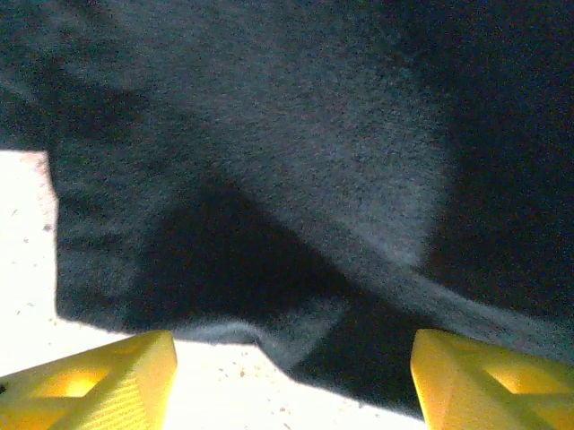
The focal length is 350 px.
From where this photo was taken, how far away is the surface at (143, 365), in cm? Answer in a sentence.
From the viewpoint of this photo, the surface at (143, 365) is 7.7 cm away.

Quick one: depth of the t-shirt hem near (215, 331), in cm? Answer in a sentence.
In camera coordinates, the t-shirt hem near (215, 331) has a depth of 12.4 cm.

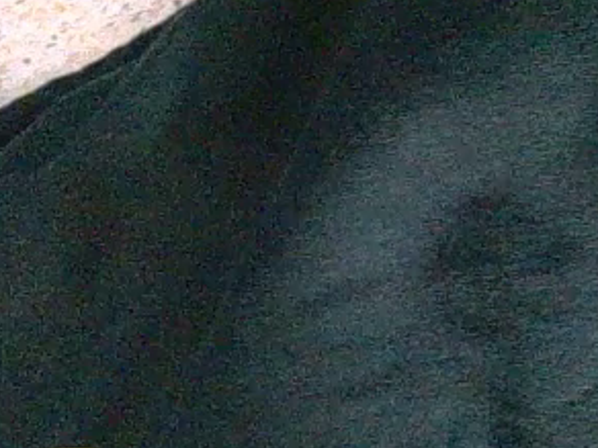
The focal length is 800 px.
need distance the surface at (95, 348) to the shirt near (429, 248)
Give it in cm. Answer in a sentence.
The distance separating the surface at (95, 348) and the shirt near (429, 248) is roughly 8.9 cm.

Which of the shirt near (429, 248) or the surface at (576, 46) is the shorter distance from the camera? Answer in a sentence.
Weighing the shirt near (429, 248) against the surface at (576, 46) for camera distance, the nearer is the surface at (576, 46).

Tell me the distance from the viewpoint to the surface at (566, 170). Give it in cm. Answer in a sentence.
The surface at (566, 170) sits 13.1 cm from the camera.

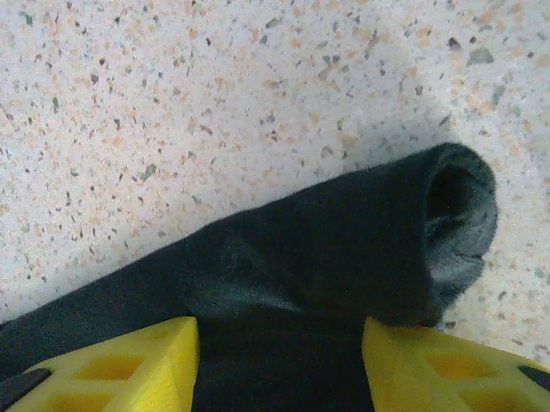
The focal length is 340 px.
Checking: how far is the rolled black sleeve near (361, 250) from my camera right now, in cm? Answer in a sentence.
The camera is separated from the rolled black sleeve near (361, 250) by 7.9 cm.

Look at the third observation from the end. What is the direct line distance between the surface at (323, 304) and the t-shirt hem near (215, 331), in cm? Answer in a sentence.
The surface at (323, 304) and the t-shirt hem near (215, 331) sit about 4.0 cm from each other.

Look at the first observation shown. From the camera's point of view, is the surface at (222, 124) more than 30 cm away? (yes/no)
no

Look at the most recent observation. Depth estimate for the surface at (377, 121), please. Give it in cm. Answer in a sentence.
The surface at (377, 121) lies at roughly 9.0 cm from the camera.

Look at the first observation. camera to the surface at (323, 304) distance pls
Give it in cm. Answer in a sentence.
Seen from the camera, the surface at (323, 304) lies at a depth of 11.4 cm.

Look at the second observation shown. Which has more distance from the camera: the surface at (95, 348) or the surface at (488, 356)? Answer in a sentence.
Comparing the surface at (488, 356) with the surface at (95, 348), the object at greater depth is the surface at (95, 348).

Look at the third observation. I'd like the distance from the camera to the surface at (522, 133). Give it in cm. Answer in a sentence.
Seen from the camera, the surface at (522, 133) lies at a depth of 8.0 cm.

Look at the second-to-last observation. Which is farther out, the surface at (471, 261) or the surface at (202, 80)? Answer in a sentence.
Seen from the camera, of the surface at (471, 261) and the surface at (202, 80) the further one is the surface at (202, 80).

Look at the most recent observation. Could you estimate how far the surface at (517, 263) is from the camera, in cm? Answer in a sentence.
Judging by eye, the surface at (517, 263) is 8.3 cm from the camera.

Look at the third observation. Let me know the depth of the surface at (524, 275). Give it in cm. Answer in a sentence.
The scene depth at the surface at (524, 275) is 8.3 cm.

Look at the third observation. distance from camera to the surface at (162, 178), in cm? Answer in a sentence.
The scene depth at the surface at (162, 178) is 11.2 cm.

